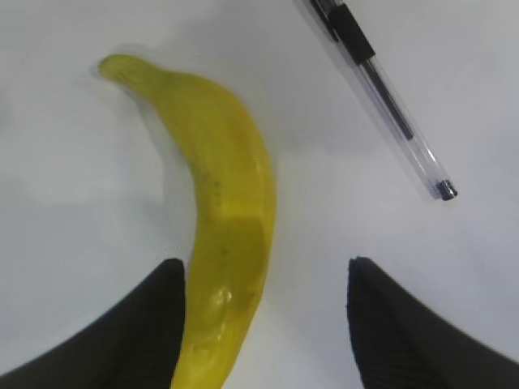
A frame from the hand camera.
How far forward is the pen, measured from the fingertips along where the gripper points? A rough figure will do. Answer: 0.11 metres
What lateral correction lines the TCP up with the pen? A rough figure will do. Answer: right: 0.03 metres
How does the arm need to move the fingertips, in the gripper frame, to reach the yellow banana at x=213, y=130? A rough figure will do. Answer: left: 0.02 metres, up: 0.03 metres and forward: 0.06 metres
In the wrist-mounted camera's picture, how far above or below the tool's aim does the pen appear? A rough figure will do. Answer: up: 0.08 metres
